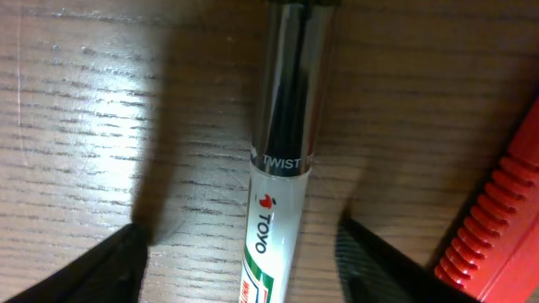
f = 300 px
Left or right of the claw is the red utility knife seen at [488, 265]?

right

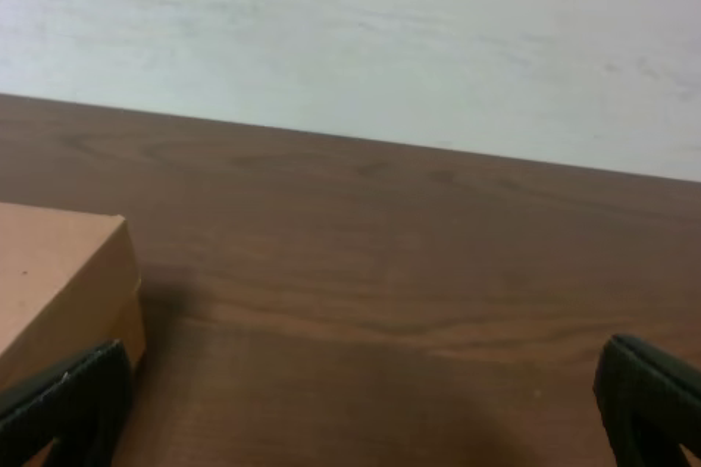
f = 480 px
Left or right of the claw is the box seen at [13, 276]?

left

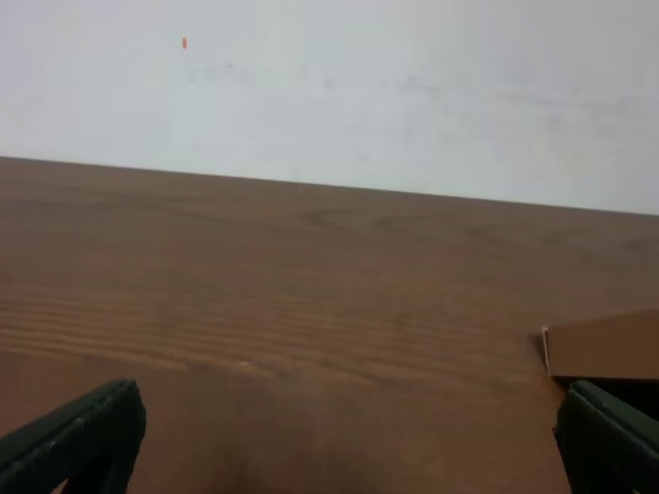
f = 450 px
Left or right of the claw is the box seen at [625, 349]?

right

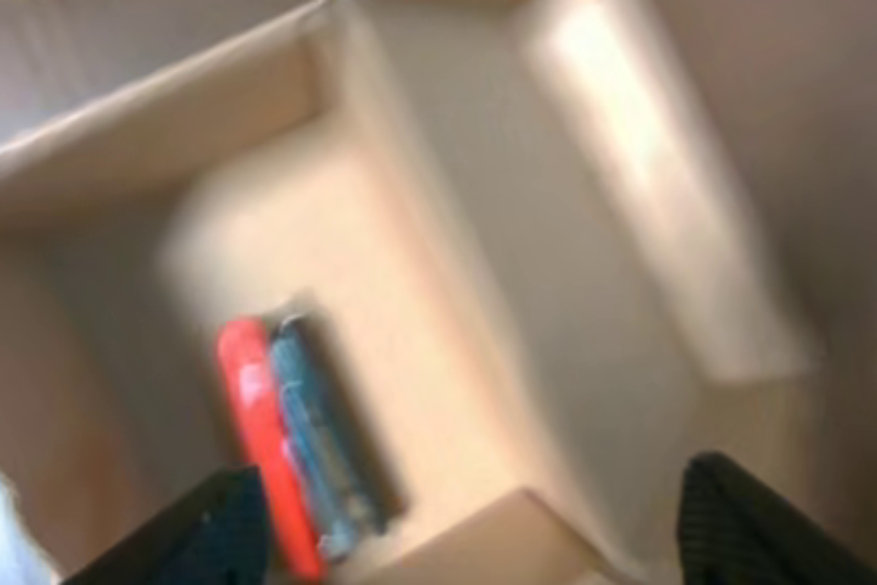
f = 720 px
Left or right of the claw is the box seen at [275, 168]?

left

